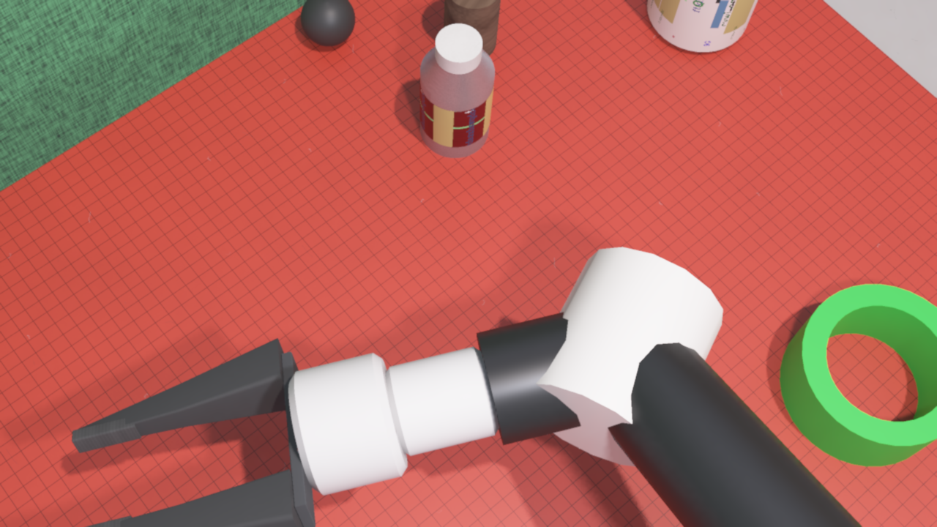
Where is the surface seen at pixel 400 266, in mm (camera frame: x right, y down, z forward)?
(-46, 2, 758)

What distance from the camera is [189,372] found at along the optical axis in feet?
2.36

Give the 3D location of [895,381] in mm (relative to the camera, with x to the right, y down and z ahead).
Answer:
(280, 78, 736)

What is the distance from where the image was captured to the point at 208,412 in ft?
1.94

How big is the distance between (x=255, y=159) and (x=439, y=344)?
0.622 ft

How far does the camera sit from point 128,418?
0.59 m

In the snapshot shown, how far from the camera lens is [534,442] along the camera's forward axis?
0.71m

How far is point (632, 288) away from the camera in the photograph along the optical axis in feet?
1.82

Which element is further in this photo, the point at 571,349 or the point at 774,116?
the point at 774,116

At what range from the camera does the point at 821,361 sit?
68.9 centimetres

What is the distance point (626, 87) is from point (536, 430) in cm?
35.1

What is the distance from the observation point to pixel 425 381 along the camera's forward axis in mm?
556

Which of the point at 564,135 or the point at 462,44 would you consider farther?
the point at 564,135

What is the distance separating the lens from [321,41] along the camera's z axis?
0.81 m

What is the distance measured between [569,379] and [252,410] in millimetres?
176

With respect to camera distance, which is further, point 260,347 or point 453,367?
point 260,347

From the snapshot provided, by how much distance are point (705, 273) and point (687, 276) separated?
0.21 meters
